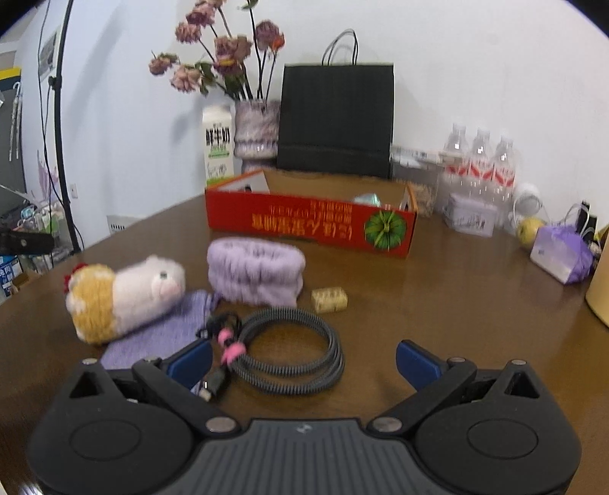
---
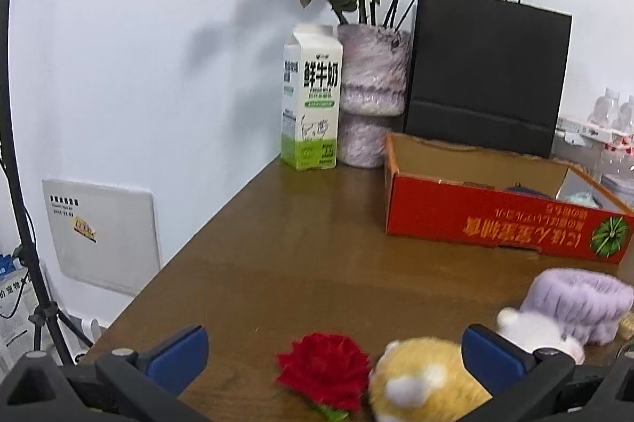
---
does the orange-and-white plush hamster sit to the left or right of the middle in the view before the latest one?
left

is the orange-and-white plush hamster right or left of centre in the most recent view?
right

